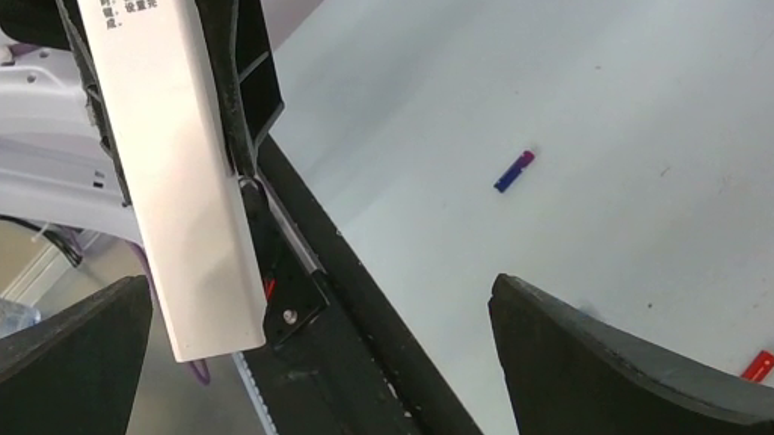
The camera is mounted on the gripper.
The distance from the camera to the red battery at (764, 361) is 365 millimeters.
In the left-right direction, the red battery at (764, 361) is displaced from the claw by 277 millimeters to the right.
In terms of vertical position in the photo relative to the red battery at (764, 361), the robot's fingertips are further up.
